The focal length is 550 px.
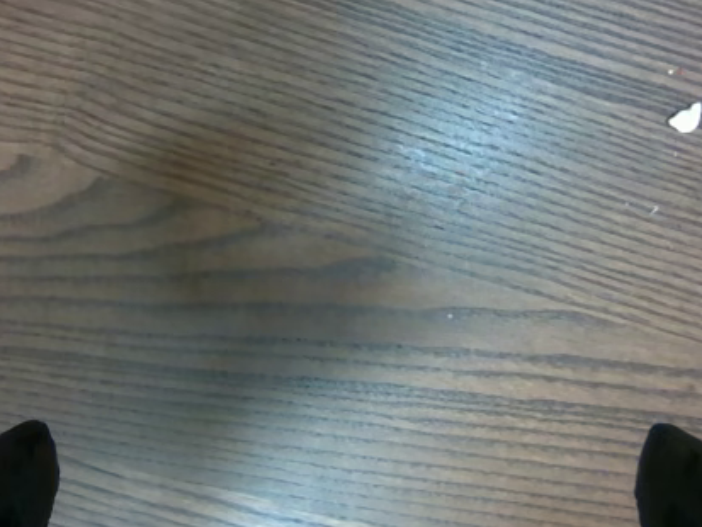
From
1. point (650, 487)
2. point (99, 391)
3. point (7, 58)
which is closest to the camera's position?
point (650, 487)

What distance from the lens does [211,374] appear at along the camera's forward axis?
0.748 ft

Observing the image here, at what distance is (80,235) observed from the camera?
0.21 metres

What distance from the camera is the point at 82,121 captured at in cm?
20.4

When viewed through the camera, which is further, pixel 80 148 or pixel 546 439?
pixel 546 439

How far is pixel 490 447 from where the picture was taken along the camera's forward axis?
9.44 inches

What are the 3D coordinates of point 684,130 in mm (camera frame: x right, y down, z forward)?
(128, -51, 213)

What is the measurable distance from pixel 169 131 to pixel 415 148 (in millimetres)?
93

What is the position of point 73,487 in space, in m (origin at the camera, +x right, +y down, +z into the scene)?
(-0.121, 0.097, 0.237)

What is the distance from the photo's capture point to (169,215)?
0.699 feet

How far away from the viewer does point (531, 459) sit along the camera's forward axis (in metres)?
0.24

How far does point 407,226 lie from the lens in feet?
0.71

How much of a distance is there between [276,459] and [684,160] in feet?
0.67

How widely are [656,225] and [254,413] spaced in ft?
0.59

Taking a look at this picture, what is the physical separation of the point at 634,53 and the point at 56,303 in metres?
0.24

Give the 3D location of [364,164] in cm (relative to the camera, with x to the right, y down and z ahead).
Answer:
(0.5, -3.8, 21.2)

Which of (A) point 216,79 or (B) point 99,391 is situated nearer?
(A) point 216,79

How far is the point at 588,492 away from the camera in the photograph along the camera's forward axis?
0.25 meters

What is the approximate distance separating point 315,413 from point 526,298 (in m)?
0.10

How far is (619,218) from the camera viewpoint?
0.722ft

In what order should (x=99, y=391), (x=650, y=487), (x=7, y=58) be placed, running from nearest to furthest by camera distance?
(x=650, y=487)
(x=7, y=58)
(x=99, y=391)

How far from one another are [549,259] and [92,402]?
19.7 centimetres

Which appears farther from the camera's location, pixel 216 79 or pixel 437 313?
pixel 437 313
